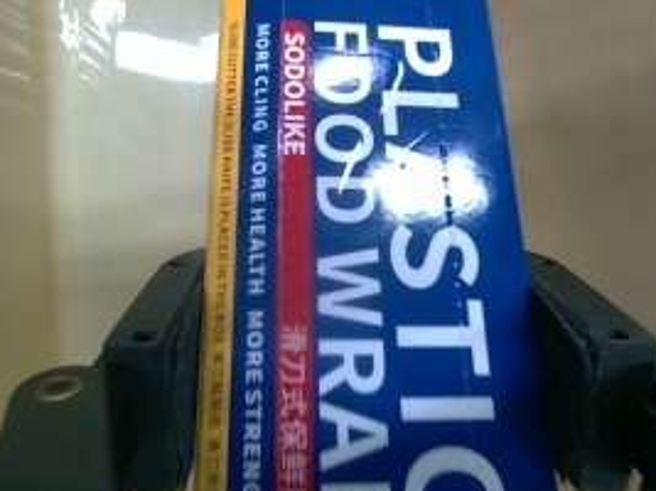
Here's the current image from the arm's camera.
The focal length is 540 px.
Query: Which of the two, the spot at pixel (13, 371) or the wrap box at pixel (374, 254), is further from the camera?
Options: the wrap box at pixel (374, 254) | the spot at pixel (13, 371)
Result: the spot at pixel (13, 371)
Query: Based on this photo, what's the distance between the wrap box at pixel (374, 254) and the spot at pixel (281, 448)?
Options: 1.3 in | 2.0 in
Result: 1.3 in
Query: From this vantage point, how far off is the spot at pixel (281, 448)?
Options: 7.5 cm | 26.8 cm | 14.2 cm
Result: 7.5 cm
